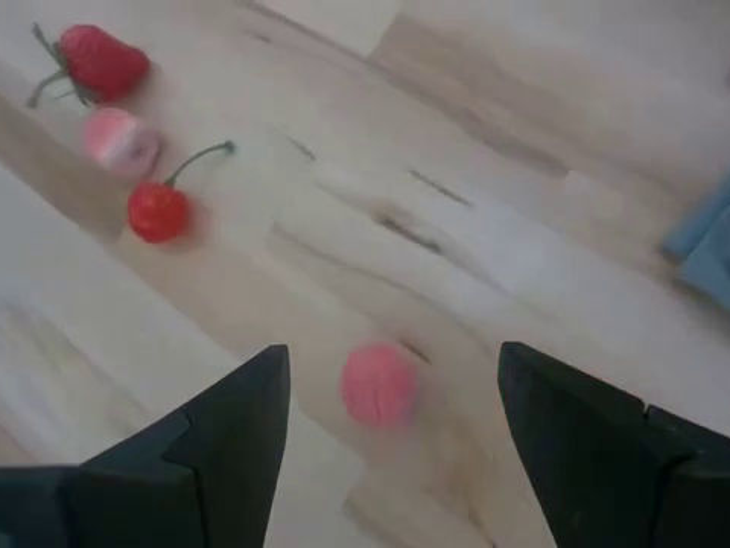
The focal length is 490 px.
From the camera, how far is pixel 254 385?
0.269ft

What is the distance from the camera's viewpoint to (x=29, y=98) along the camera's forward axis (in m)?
0.246

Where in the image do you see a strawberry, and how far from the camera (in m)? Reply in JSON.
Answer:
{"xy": [101, 61], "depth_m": 0.210}

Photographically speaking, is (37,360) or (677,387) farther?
(37,360)

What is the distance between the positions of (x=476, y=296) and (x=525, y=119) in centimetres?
6.8

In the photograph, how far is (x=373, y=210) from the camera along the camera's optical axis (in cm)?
19.5

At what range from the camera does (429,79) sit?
0.196 metres

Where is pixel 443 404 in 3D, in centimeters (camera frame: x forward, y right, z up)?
(17.9, 2.8, -4.7)

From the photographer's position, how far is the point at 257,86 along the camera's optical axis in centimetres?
21.4

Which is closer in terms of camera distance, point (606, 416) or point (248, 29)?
point (606, 416)

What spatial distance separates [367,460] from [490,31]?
0.170 meters

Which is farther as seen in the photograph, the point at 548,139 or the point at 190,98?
the point at 190,98

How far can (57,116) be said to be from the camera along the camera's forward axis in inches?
9.43

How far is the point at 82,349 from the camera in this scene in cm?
21.9

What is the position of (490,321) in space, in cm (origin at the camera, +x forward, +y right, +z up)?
(17.9, 4.5, -1.7)

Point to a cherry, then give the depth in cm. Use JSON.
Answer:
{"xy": [158, 212], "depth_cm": 19.8}

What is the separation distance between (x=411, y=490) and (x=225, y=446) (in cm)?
12.9

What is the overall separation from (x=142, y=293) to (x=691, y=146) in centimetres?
22.1

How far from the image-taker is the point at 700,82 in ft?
0.564
